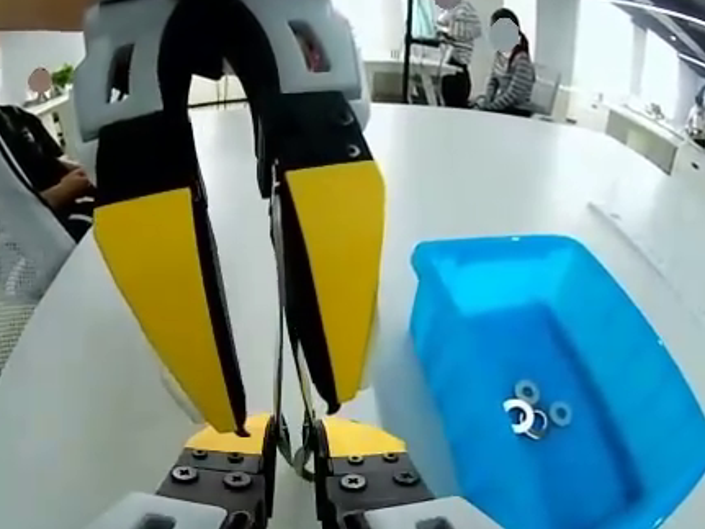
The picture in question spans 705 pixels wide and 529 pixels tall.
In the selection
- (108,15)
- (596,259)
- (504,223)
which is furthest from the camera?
(504,223)

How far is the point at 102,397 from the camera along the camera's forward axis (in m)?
0.137

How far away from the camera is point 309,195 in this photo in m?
0.066

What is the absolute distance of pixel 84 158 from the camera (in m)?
0.058

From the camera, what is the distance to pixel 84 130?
0.183 ft

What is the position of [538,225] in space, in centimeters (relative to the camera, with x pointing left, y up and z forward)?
(-18.7, 3.8, 30.7)

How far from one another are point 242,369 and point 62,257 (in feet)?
0.717

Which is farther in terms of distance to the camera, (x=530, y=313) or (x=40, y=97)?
(x=40, y=97)

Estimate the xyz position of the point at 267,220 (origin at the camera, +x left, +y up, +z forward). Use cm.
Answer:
(7.1, 3.7, 28.4)

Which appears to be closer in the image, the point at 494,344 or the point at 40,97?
the point at 494,344

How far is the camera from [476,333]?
0.192 metres

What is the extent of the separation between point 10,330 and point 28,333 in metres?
0.035

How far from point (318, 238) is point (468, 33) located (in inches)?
103.71

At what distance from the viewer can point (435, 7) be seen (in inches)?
56.14

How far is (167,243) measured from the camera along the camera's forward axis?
2.11 inches

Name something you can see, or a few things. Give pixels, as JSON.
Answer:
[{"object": "container", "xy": [625, 336]}]

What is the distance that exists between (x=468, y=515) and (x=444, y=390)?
0.313 ft

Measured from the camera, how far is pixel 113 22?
65 mm
